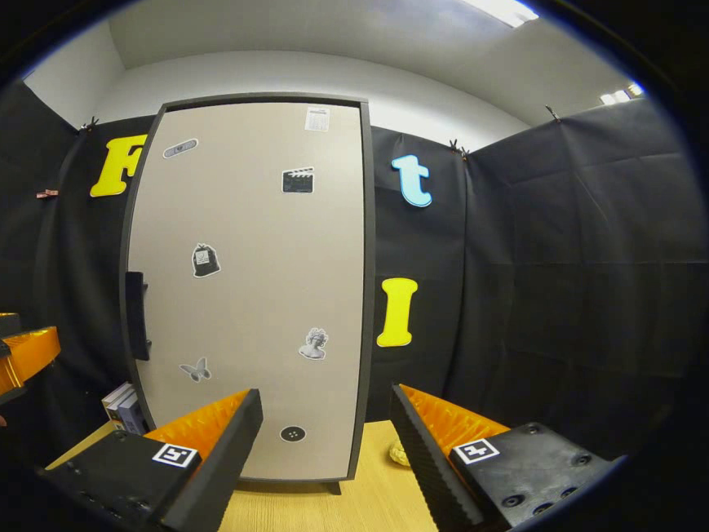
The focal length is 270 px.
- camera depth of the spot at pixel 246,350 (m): 0.34
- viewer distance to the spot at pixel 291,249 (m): 0.35
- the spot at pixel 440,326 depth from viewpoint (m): 1.09
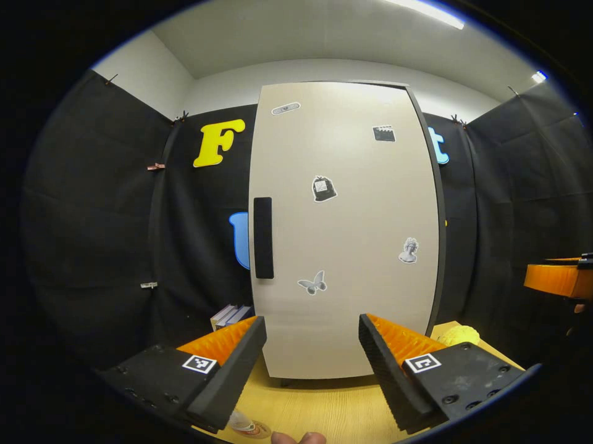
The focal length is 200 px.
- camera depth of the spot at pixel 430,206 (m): 0.32
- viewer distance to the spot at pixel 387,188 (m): 0.34
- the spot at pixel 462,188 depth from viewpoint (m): 0.73
